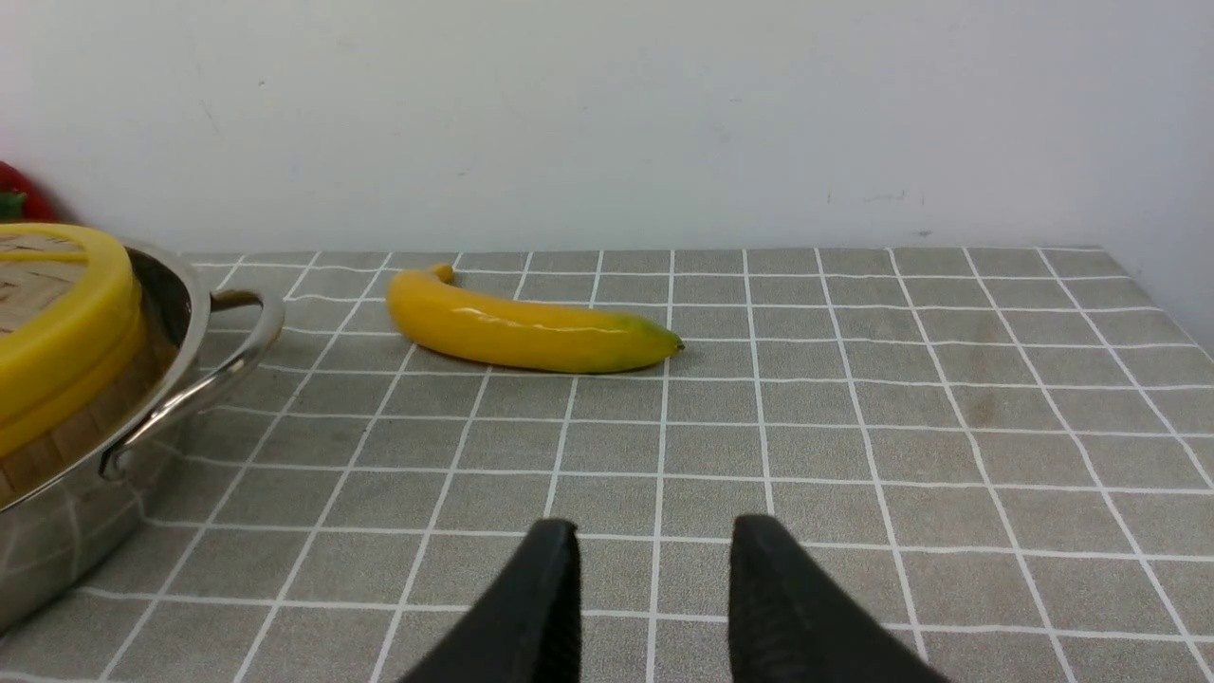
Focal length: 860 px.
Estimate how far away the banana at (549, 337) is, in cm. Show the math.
Actual size ≈ 15.8 cm
Edges: (387, 293), (649, 365)
Size in pixels = √((649 − 387)² + (365 − 293)²) = 272 px
Depth = focal length × actual size / size in pixels = 860 × 15.8 / 272 = 50.0 cm
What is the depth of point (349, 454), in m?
0.414
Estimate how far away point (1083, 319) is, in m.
0.488
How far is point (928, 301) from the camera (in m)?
0.519
